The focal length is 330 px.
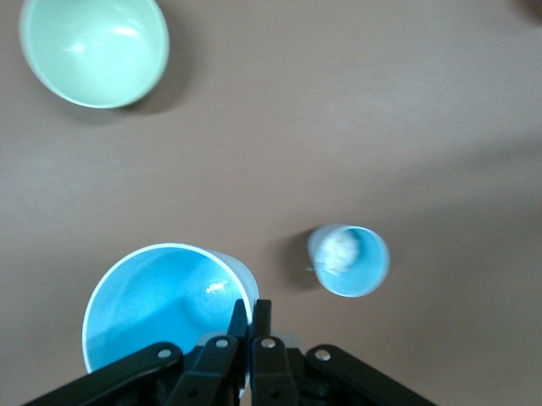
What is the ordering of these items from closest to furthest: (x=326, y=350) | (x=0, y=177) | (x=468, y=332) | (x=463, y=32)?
(x=326, y=350), (x=0, y=177), (x=463, y=32), (x=468, y=332)

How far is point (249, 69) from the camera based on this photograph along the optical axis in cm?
39.1

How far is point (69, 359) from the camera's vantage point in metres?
0.405

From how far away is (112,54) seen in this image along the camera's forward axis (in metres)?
0.364

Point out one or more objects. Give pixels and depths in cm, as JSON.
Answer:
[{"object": "blue cup", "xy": [153, 314], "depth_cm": 17.6}]

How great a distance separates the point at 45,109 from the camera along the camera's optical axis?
14.72 inches

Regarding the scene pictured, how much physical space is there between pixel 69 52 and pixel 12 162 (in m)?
0.145

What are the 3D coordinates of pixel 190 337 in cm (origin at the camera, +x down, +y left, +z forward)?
(7.7, 4.8, 19.2)

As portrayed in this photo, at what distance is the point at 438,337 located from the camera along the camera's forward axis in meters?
0.458

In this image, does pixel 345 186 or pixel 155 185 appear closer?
pixel 155 185

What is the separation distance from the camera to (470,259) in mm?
450

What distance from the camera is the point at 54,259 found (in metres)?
0.391

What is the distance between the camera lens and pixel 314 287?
43.1 centimetres

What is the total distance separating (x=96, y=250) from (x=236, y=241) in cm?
17.0

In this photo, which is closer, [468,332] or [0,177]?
[0,177]

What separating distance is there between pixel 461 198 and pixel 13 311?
585 mm

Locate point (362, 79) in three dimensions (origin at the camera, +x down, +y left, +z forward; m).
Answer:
(-0.158, -0.111, 0.408)

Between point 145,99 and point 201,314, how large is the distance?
28.1 cm
